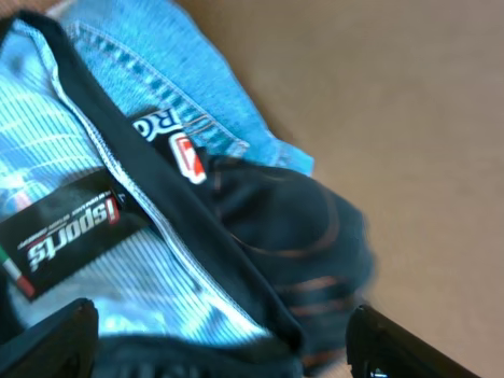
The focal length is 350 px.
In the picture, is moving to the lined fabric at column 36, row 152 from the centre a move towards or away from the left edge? Towards
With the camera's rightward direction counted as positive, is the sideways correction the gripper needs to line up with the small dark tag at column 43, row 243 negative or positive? Negative
